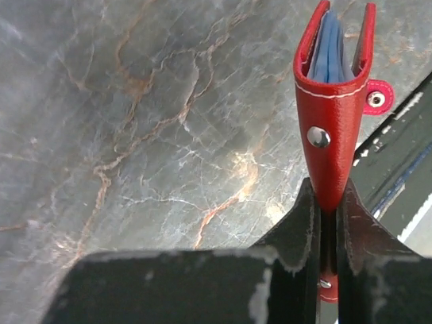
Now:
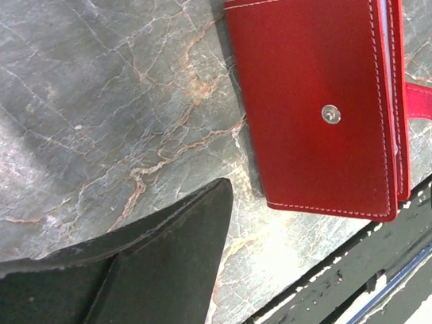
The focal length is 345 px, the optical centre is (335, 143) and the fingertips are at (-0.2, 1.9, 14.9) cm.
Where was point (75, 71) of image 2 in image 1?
[16, 93]
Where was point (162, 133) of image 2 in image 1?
[113, 131]
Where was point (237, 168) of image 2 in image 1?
[192, 149]
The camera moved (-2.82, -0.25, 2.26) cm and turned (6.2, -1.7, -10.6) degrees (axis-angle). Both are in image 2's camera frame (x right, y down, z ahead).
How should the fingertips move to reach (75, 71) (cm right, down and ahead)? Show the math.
Match in image 1: (16, 93)
Lens distortion: small
Corrected for the turn = (16, 93) rotated by (-6.2, 1.7, 10.6) degrees = (50, 77)
Parallax in x = 50 - 75 = -25 px
Pixels from centre = 50 - 335 = -285 px
Depth = (focal length * move right - pixels from centre * move ahead) / parallax = (345 * (-2.82) - (-285) * 2.26) / (-25) = (-972.9 - (-644.1)) / (-25) = -328.8 / (-25) = 13.2 cm
Right of the camera: about -10.1 cm
Down from the camera: about -2.8 cm
Offset = (right, down, depth) - fingertips = (-10.1, -2.8, 13.2) - (-0.2, 1.9, 14.9) = (-9.9, -4.7, -1.7) cm
Would the fingertips close on that exact spot? no
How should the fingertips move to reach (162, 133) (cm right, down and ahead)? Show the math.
Match in image 1: (113, 131)
Lens distortion: small
Corrected for the turn = (113, 131) rotated by (-6.2, 1.7, 10.6) degrees = (130, 129)
Parallax in x = 130 - 162 = -32 px
Pixels from centre = 130 - 335 = -205 px
Depth = (focal length * move right - pixels from centre * move ahead) / parallax = (345 * (-2.82) - (-205) * 2.26) / (-32) = (-972.9 - (-463.3)) / (-32) = -509.6 / (-32) = 15.9 cm
Right of the camera = (x - centre x) * depth / focal length = (162 - 335) * 15.9 / 345 = -8.0 cm
Down from the camera = (y - centre y) * depth / focal length = (133 - 143) * 15.9 / 345 = -0.5 cm
Offset = (right, down, depth) - fingertips = (-8.0, -0.5, 15.9) - (-0.2, 1.9, 14.9) = (-7.8, -2.4, 1.0) cm
Would the fingertips close on that exact spot? no
